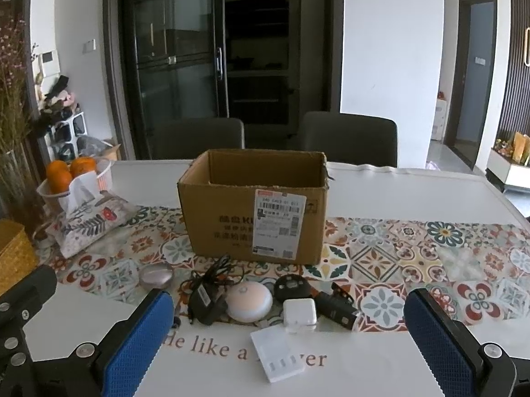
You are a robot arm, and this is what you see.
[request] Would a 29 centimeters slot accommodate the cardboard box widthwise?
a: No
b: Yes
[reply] b
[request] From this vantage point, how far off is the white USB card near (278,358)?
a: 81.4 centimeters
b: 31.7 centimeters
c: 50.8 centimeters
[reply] b
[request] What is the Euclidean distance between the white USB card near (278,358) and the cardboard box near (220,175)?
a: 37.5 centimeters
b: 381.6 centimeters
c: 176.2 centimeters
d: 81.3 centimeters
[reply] a
